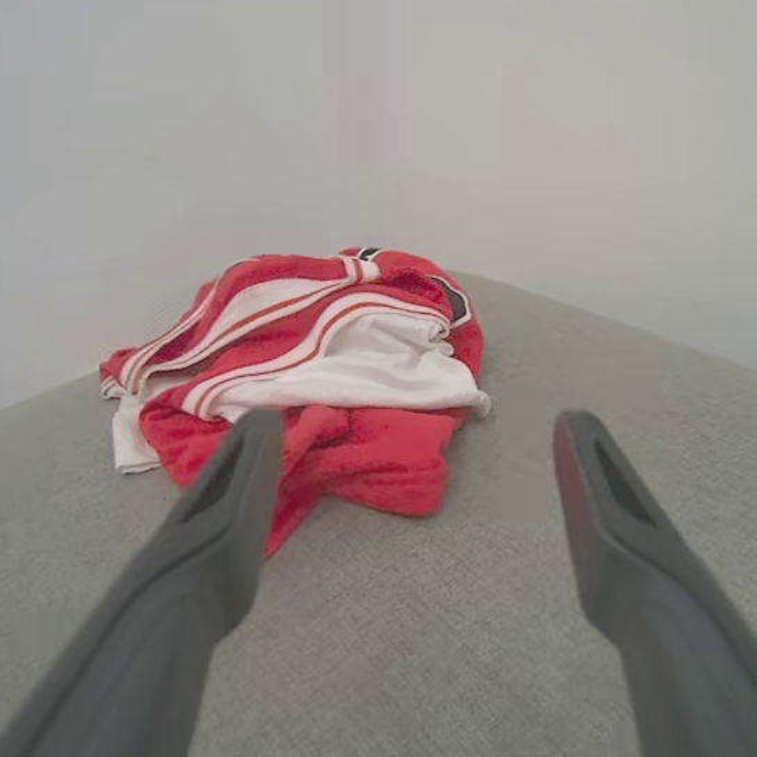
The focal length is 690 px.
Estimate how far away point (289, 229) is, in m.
1.036
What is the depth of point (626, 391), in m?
0.377
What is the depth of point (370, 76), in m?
0.841
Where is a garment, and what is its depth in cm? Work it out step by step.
Location: (334, 340)
Opposite edges: (113, 441), (480, 351)
Size in the image = sqrt((480 - 113)^2 + (441 - 351)^2) = 378 px
Actual size ≈ 20.2 cm
Distance from the camera = focal length * actual size / size in the image = 690 * 20.2 / 378 = 36.9 cm
